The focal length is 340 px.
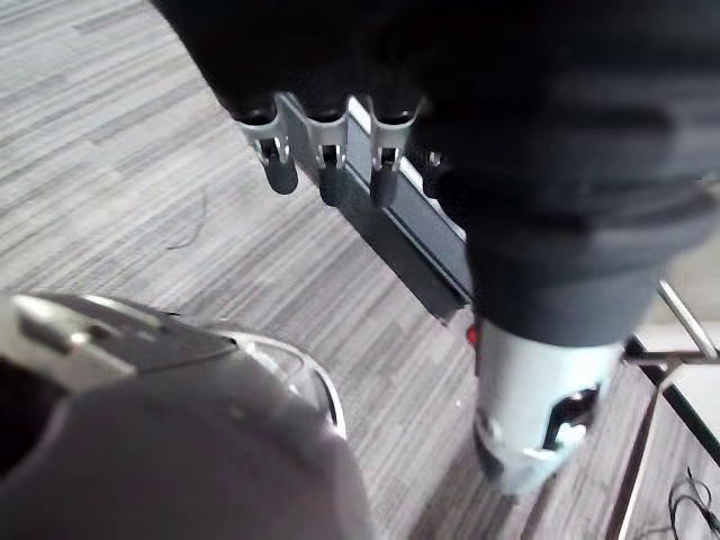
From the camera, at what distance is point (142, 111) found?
0.586 m

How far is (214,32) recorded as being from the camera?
0.249 feet

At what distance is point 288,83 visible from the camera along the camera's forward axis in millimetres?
88

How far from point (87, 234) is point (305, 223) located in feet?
1.100

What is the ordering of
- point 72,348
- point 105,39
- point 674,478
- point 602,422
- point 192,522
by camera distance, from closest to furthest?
point 192,522 < point 72,348 < point 105,39 < point 602,422 < point 674,478

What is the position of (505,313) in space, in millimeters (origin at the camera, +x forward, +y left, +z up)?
(78, -30, -7)

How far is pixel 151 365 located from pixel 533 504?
0.787 m

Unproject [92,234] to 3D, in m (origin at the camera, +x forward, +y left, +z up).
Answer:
(0.522, 0.426, 0.072)

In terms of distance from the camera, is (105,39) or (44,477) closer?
(44,477)

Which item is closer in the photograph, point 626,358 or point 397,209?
point 397,209

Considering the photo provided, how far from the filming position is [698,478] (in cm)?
92.9

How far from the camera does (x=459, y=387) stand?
27.51 inches

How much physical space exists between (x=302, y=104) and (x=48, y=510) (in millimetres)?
155

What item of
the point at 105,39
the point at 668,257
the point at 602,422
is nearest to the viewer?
the point at 668,257

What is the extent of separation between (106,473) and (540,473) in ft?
0.505

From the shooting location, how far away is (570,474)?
2.475ft

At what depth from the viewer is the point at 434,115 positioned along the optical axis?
65 millimetres

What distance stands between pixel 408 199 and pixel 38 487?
1.780ft

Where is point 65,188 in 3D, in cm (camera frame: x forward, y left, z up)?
(52.1, 46.8, 14.2)

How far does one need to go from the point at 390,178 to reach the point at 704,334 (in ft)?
2.861

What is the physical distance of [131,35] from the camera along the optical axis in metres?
0.605

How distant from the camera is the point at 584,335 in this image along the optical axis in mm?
73

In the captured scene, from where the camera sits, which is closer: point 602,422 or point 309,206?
point 309,206
